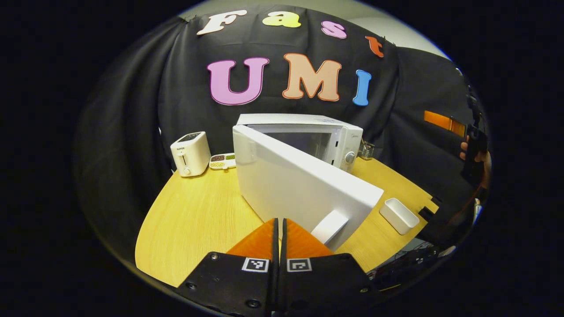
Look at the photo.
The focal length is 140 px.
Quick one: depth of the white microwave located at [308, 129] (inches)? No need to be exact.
15 in
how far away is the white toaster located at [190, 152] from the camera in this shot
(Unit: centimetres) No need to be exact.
45 cm
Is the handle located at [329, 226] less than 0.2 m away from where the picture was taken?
Yes
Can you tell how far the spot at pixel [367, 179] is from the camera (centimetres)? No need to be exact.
53 cm
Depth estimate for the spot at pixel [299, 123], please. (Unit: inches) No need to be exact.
14 in
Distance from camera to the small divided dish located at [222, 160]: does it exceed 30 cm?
Yes
